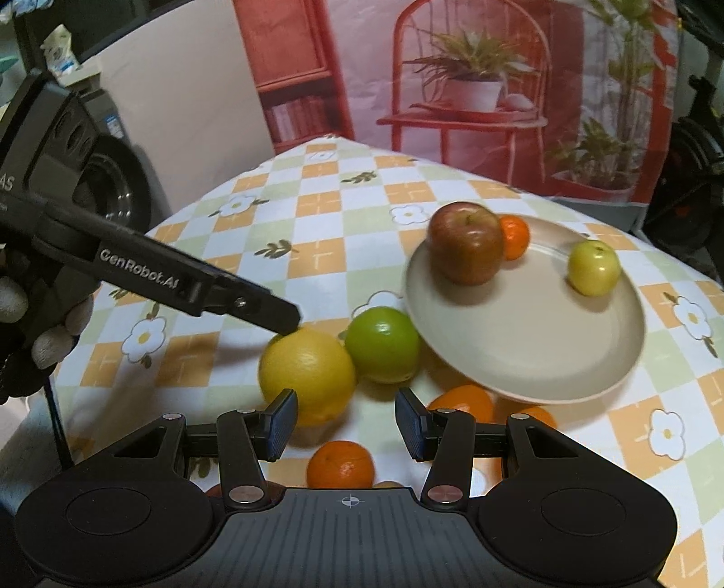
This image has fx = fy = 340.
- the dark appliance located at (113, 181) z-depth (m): 0.954
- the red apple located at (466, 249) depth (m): 0.225
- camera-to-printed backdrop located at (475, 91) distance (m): 0.651
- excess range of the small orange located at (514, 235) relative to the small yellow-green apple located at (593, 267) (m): 0.042
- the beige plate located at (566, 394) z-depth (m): 0.170
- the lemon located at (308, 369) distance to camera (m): 0.176
